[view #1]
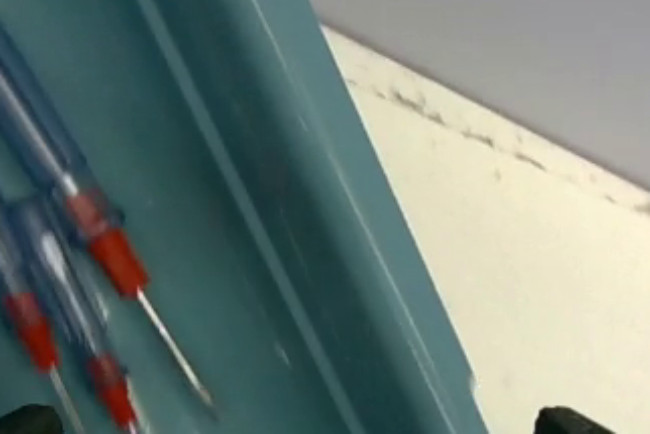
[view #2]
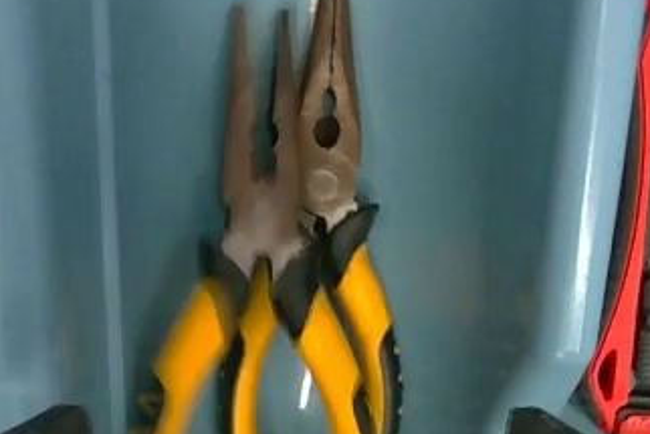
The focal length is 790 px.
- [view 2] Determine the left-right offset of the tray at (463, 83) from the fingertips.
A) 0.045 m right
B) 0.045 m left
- A
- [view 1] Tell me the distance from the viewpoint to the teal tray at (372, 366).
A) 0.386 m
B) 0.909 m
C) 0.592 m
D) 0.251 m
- D
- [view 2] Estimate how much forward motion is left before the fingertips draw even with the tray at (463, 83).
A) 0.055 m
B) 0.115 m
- B
